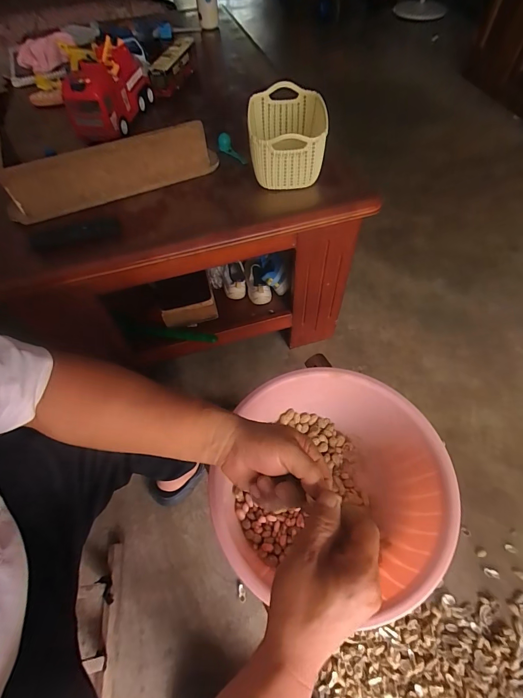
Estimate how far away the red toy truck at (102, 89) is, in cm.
79.9
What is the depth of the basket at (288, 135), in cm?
66.9
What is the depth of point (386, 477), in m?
0.419
